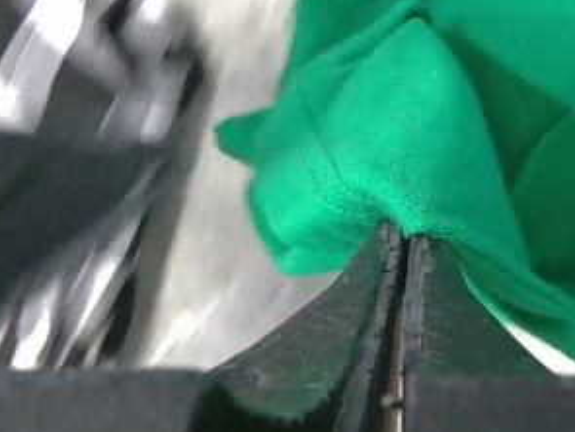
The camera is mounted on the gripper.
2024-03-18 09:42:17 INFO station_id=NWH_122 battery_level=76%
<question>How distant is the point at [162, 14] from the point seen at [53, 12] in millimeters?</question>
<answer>53 millimetres.</answer>
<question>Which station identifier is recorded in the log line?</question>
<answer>The recorded station identifier is NWH_122.</answer>
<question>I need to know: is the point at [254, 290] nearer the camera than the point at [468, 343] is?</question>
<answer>Nope.</answer>
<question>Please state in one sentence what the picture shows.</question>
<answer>The picture shows a dark gripper at the edge of a crumpled green fabric on a pale surface, with blurred black and white material to the left.</answer>
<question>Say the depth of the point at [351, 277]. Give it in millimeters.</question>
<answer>113 millimetres.</answer>
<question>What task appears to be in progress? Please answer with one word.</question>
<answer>Grasping</answer>
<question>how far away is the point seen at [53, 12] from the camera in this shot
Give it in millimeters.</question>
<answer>393 millimetres.</answer>
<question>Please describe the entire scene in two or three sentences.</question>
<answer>A bright green piece of fabric lies on a pale surface, with part of it bunched at the tips of a dark gripper that enters from the bottom of the view. On the left is a blurred area of black, grey and white material. The gripper's jaws appear close together around the edge of the green fabric.</answer>
